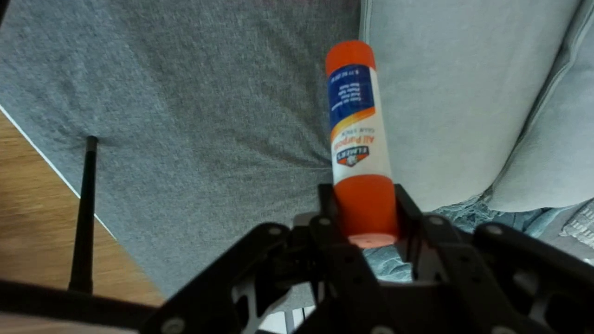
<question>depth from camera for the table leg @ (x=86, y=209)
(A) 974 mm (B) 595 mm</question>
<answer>(B) 595 mm</answer>
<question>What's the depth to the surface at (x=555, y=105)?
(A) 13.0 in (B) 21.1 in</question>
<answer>(B) 21.1 in</answer>
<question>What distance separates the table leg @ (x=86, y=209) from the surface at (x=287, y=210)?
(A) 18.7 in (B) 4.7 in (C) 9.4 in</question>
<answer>(A) 18.7 in</answer>
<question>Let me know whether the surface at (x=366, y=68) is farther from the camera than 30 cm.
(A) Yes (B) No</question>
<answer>(B) No</answer>
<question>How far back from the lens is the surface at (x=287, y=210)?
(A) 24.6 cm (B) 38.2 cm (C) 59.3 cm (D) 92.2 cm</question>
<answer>(D) 92.2 cm</answer>
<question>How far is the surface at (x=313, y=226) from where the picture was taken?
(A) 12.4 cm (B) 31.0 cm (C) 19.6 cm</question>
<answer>(A) 12.4 cm</answer>
